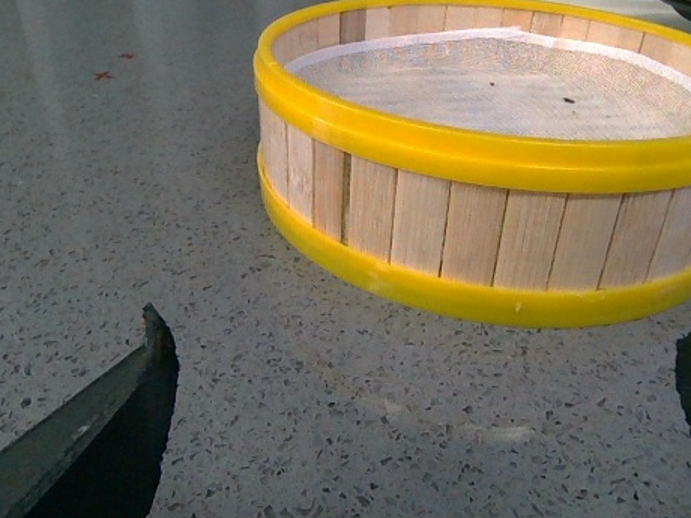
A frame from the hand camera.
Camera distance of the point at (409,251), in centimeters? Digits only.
19.9
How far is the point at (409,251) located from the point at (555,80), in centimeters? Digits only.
19.6
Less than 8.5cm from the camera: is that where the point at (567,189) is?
No.
